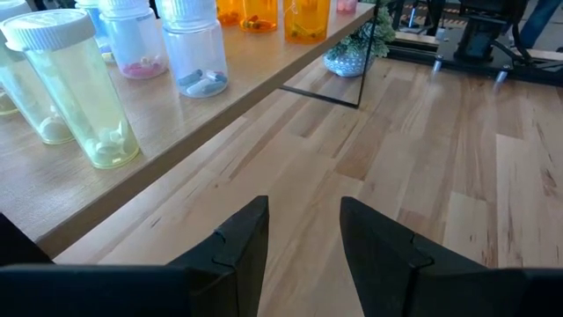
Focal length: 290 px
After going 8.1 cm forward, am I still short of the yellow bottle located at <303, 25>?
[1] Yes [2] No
[1]
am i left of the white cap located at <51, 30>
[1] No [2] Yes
[1]
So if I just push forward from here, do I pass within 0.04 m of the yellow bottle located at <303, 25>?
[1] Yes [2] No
[2]
